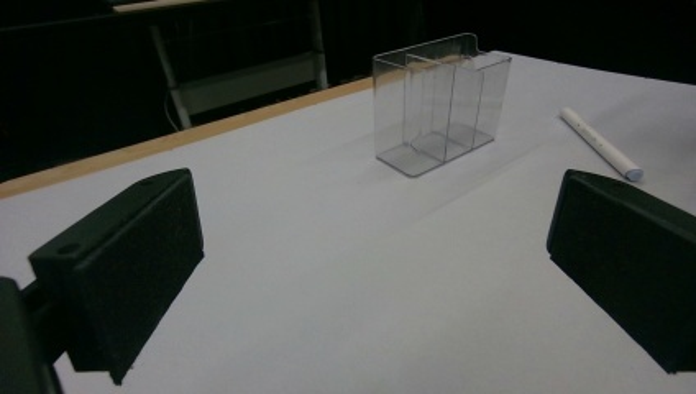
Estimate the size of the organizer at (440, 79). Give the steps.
Real span ~ 12.7 cm
Opposite edges: (440, 40), (443, 163)
Apparent span = sqrt((443 - 440)**2 + (163 - 40)**2) = 123 px
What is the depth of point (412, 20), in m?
1.520
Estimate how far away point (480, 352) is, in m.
0.196
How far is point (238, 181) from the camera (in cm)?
36.8
